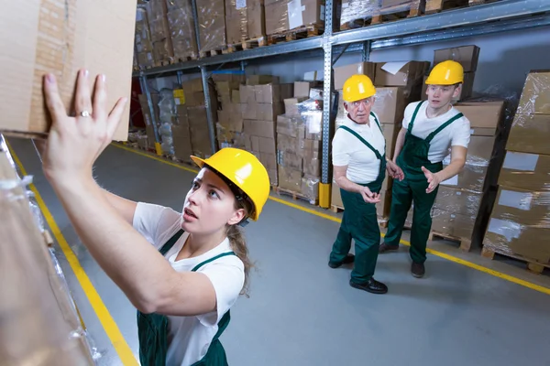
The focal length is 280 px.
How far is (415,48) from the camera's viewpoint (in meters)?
4.18

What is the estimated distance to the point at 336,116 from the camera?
4195mm

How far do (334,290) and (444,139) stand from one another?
6.08 feet

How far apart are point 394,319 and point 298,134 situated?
9.78 ft

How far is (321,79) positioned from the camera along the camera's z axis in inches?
211

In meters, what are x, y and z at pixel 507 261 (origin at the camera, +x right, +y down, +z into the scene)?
(2.64, 0.89, 3.23)

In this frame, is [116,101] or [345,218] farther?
[345,218]

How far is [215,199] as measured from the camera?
1.14 meters

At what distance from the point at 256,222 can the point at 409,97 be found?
2.75 metres

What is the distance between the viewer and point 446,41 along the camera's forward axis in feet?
12.8

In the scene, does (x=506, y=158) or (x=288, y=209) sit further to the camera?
(x=288, y=209)

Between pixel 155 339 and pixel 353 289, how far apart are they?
7.19 ft

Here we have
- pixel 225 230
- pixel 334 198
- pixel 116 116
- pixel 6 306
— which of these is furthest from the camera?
pixel 334 198

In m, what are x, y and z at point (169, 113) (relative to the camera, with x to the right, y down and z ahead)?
(-2.88, -1.88, 7.75)

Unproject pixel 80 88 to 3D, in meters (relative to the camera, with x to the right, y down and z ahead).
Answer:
(-0.40, -0.19, 0.58)

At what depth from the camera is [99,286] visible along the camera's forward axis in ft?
10.2

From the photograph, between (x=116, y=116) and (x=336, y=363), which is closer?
(x=116, y=116)

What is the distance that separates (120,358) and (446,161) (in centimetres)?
391

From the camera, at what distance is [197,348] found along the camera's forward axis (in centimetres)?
107

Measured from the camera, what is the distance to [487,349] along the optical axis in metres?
2.23

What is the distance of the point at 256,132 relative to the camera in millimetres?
5414

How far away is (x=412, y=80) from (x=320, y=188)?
2014 mm

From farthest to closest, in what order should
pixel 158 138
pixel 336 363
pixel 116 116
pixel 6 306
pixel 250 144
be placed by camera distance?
pixel 158 138 → pixel 250 144 → pixel 336 363 → pixel 116 116 → pixel 6 306
